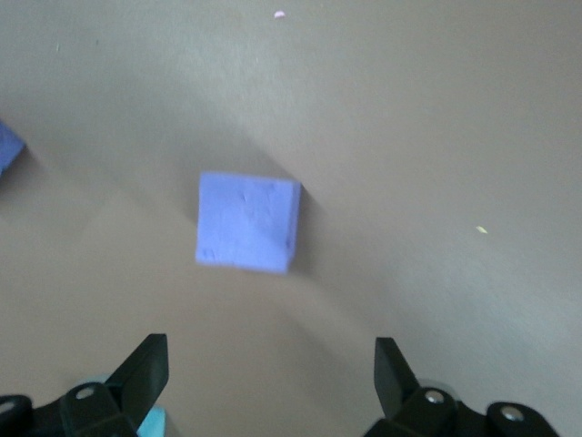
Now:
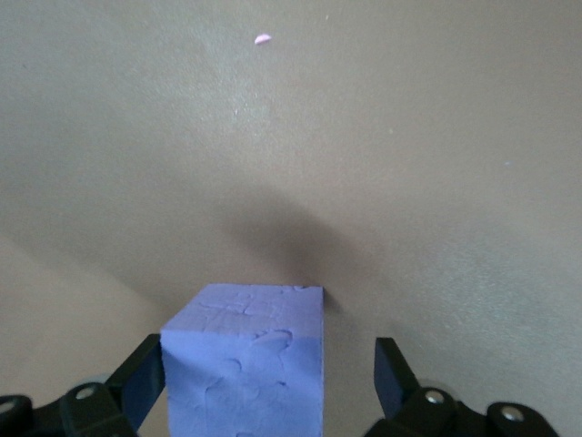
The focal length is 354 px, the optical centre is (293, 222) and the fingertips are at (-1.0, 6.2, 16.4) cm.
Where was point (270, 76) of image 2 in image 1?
[281, 40]
